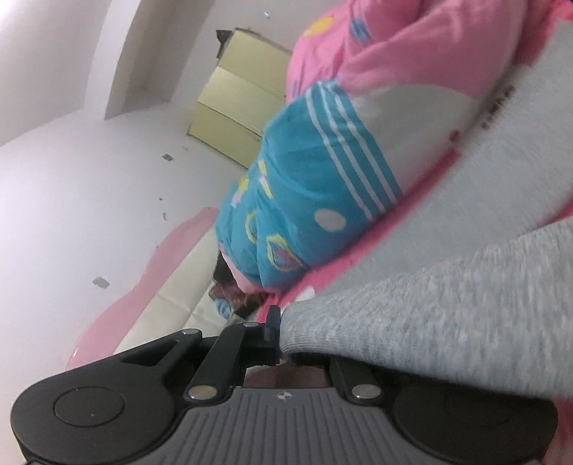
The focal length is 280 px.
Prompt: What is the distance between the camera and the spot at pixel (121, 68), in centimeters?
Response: 180.3 centimeters

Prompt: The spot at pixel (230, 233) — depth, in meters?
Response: 1.002 meters

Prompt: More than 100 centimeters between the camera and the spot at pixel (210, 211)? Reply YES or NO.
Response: YES

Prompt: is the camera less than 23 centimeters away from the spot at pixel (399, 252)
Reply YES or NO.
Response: NO

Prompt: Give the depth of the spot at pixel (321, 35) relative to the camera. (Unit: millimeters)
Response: 609 millimeters

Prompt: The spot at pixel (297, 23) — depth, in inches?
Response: 77.4 inches

